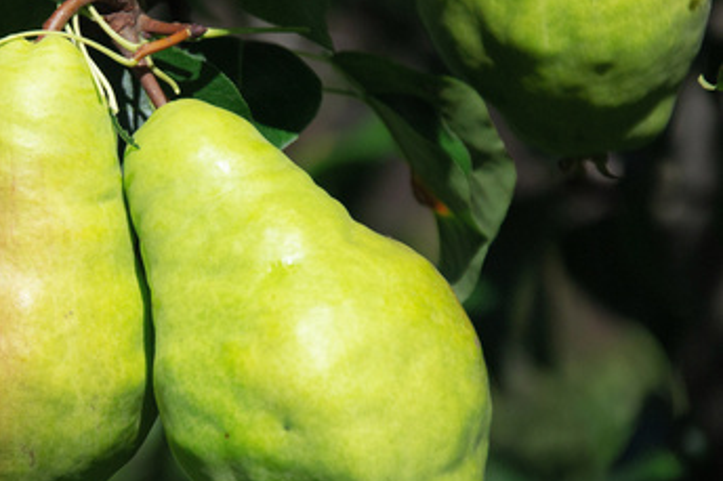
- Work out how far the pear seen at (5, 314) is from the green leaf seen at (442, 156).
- I get 0.134 m.
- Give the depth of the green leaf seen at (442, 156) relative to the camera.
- It's roughly 0.458 m from the lens.
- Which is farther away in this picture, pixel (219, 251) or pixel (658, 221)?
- Pixel (658, 221) sits farther back.
